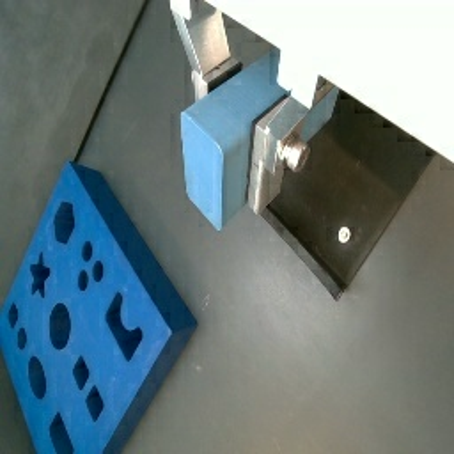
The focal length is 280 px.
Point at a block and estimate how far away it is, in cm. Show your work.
Location: (217, 132)
Endpoints: (181, 116), (250, 142)
Size in the image = √((250 - 181)² + (142 - 116)²) = 74 px
Physical size ≈ 3.1 cm
Depth = focal length × physical size / size in the image = 280 × 3.1 / 74 = 11.7 cm
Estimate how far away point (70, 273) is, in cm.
34.0
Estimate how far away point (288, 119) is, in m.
0.117
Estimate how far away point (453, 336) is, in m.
0.211
